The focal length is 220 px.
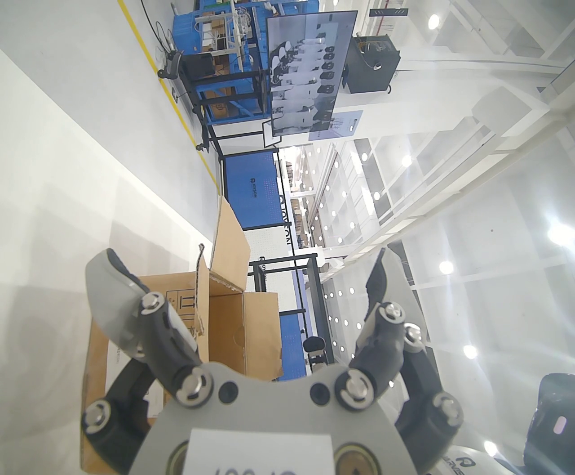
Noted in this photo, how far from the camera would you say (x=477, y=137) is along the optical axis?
11.654ft

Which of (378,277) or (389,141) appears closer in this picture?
(378,277)

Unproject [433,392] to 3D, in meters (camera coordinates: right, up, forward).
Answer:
(0.051, -0.048, 0.065)

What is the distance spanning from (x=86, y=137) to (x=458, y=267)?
562.7cm

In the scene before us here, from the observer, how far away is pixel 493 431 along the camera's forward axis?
11.732 feet

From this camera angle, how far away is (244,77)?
227.2 centimetres

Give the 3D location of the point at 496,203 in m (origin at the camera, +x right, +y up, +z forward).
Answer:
(4.234, 0.722, 3.849)

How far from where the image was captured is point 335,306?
648.7cm

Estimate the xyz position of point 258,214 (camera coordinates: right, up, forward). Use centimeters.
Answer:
(-28.3, 44.3, 361.7)

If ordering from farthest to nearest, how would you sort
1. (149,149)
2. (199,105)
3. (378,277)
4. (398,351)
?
(199,105) > (149,149) > (378,277) > (398,351)

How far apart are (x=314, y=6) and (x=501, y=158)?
409.4cm

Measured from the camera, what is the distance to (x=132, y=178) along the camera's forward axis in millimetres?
396

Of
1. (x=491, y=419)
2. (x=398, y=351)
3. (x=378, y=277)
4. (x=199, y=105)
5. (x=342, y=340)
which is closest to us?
(x=398, y=351)

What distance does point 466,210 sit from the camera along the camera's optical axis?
167.33 inches

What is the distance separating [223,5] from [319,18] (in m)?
1.34

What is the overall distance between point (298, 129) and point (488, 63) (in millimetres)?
3008

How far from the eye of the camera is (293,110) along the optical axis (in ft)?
8.78

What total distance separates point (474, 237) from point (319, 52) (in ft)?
14.75

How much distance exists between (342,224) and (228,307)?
5949 mm

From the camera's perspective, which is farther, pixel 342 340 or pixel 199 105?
pixel 342 340

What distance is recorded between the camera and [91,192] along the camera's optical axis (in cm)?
29.5

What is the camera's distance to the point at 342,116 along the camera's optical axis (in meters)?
3.14

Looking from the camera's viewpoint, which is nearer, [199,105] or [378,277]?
[378,277]
